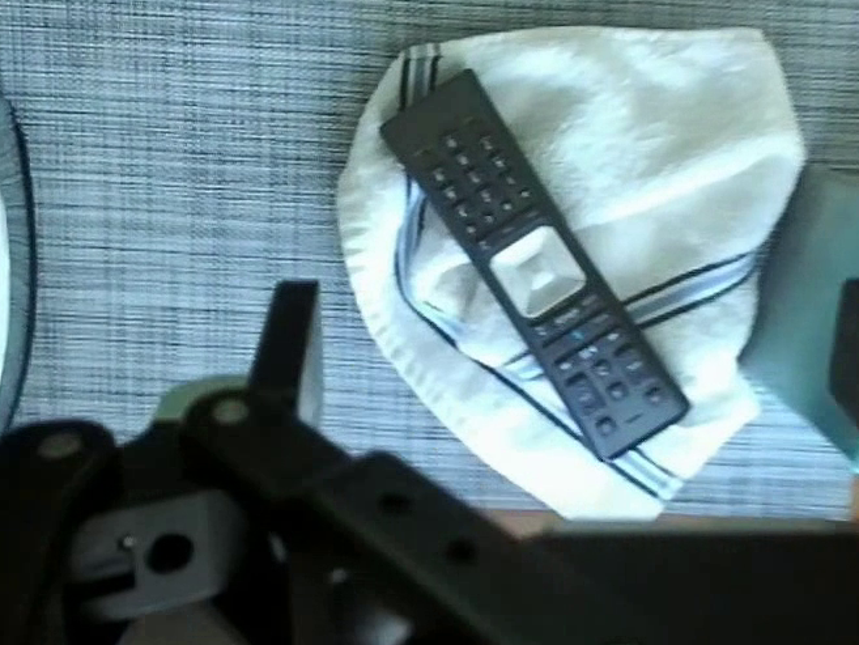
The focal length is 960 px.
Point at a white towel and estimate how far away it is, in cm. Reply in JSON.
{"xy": [649, 111], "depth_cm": 43.6}
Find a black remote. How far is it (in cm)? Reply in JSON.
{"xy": [451, 141], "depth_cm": 43.0}
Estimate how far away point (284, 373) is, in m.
0.127
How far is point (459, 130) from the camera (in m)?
0.430
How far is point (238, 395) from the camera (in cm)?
11.7
